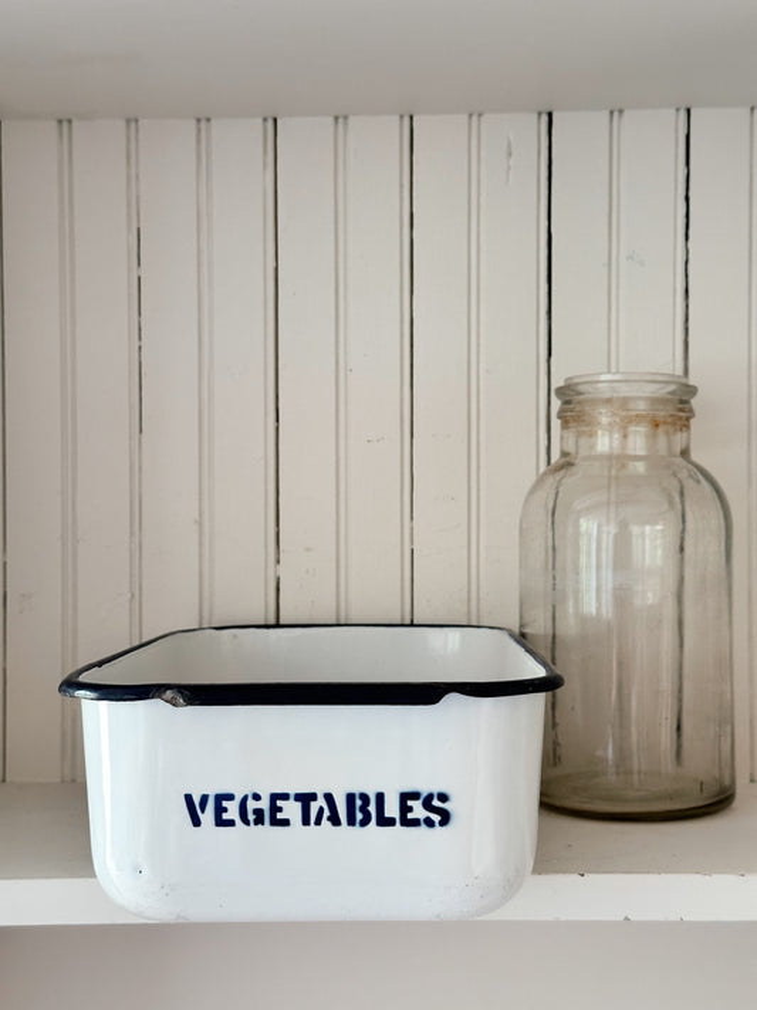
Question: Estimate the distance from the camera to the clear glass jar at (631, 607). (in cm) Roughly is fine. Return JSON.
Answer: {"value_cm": 86}

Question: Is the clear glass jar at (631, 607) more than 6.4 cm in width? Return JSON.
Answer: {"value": true}

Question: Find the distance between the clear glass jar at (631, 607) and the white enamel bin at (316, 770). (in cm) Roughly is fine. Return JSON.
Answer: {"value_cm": 24}

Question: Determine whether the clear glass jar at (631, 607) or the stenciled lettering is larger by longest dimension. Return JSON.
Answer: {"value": "clear glass jar"}

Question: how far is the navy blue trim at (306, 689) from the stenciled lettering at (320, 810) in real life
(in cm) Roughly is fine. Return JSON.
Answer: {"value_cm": 5}

